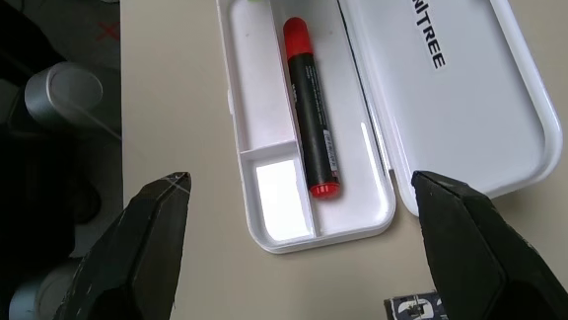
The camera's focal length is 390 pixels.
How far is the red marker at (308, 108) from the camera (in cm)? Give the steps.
Physical size ≈ 1.6 cm
Edge pixels: (296, 110), (322, 106)
Apparent size = √((322 - 296)² + (110 - 106)²) = 26 px
Distance from the camera = focal length · physical size / apparent size = 390 · 1.6 / 26 = 24.0 cm
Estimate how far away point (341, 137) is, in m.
0.243
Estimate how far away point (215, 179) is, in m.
0.254
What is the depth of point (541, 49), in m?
0.229
